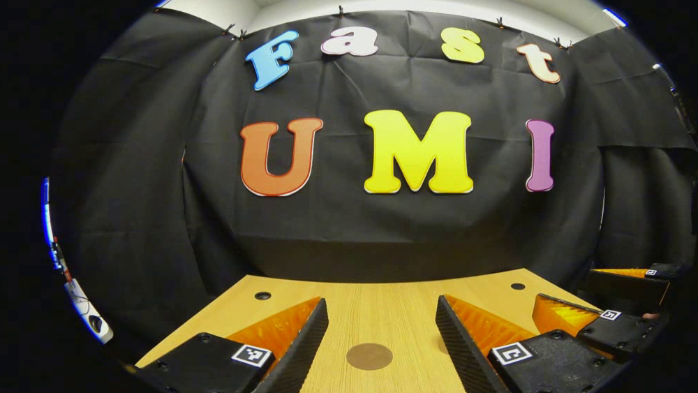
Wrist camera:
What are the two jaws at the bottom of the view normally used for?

They are used to grasp and hold objects.

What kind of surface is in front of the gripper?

A light wooden tabletop

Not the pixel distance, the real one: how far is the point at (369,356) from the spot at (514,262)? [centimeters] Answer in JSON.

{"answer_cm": 62.9}

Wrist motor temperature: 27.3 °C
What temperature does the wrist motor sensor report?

The wrist motor sensor reports 27.3 °C.

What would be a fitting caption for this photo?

A gripper's view of a wooden table in front of a black curtain with colorful letters reading "Fast UMI".

